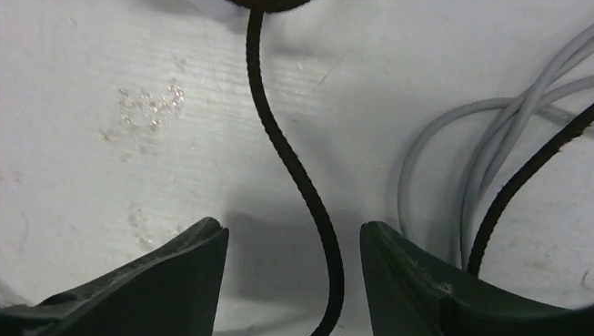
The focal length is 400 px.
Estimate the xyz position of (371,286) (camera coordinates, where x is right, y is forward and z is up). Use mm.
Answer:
(22, 115, -35)

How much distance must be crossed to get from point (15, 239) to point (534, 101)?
0.706 ft

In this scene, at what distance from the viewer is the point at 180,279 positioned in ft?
0.282

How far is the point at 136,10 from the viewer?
15.2cm

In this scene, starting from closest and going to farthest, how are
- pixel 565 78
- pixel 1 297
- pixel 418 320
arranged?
1. pixel 418 320
2. pixel 565 78
3. pixel 1 297

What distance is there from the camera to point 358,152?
154 millimetres

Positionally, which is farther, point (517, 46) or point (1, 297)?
point (1, 297)

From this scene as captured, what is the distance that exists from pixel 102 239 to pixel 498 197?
0.160 meters

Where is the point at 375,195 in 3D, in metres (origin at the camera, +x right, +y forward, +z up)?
(0.031, 0.155, -0.011)

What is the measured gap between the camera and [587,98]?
146mm

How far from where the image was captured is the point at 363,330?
16.2 centimetres

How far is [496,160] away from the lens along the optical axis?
5.89 inches

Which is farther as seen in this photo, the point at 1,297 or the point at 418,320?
the point at 1,297

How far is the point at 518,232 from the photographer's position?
0.505 ft

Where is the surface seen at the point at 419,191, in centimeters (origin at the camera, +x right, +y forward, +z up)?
(4.8, 15.4, -0.9)

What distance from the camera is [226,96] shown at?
0.154 metres

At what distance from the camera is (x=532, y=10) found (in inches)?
5.68

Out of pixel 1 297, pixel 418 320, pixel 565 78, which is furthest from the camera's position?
pixel 1 297

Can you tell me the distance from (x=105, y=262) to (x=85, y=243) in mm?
11

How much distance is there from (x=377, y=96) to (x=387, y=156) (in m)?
0.023

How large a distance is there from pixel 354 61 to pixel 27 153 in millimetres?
136

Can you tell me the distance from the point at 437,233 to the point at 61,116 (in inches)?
6.18
